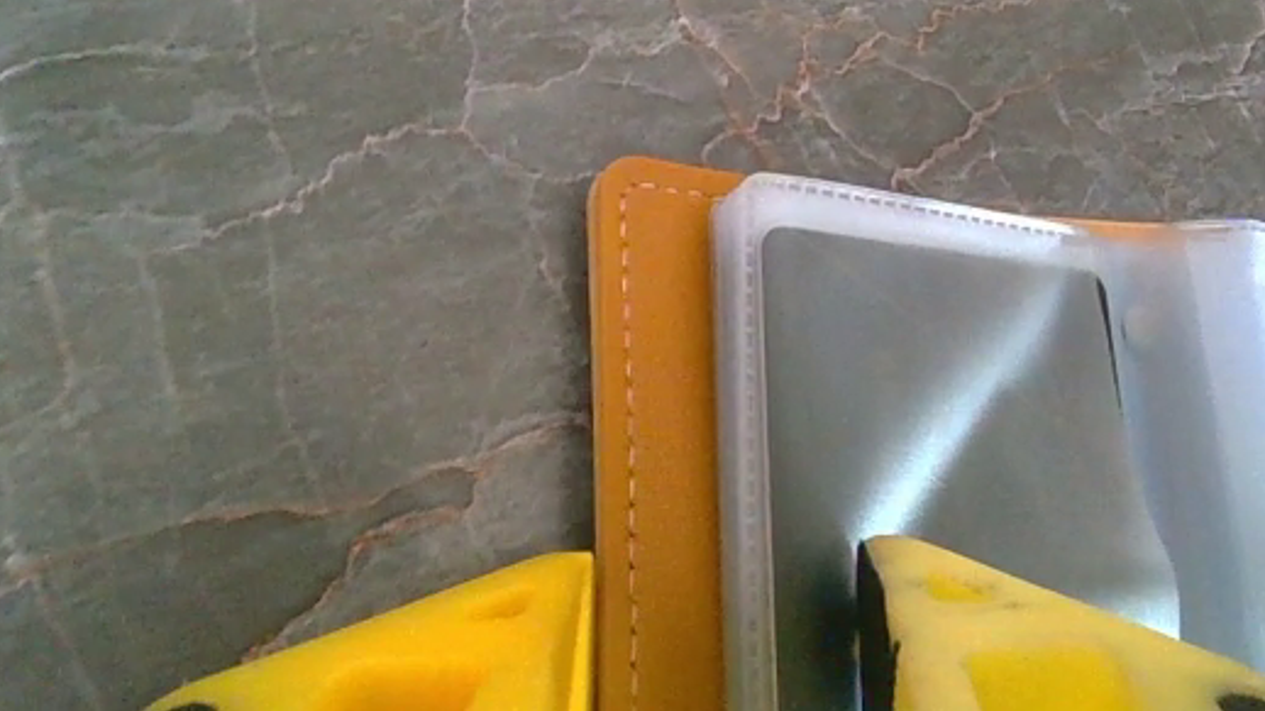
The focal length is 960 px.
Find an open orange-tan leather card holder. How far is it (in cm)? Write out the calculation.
Location: (645, 460)
Opposite edges: (594, 489), (716, 492)
Size in the image = sqrt((716 - 594)^2 + (492 - 489)^2) = 122 px
True size: about 1.3 cm
Depth = focal length * true size / size in the image = 960 * 1.3 / 122 = 10.2 cm
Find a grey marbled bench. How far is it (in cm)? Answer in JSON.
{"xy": [326, 18], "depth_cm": 10.1}
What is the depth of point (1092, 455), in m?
0.120
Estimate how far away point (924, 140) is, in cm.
13.1
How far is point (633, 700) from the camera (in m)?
0.092
